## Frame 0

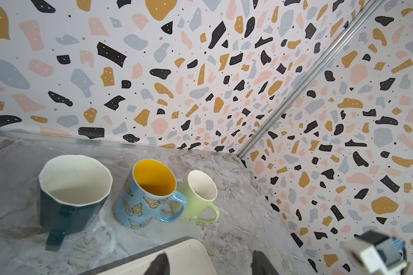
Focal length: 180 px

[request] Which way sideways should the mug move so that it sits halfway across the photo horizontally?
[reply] Right.
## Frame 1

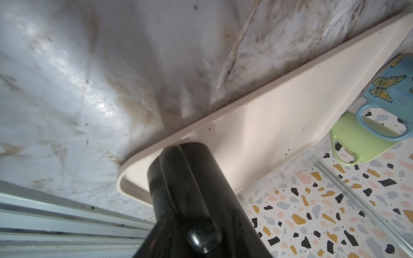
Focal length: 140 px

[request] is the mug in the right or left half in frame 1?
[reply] Right.
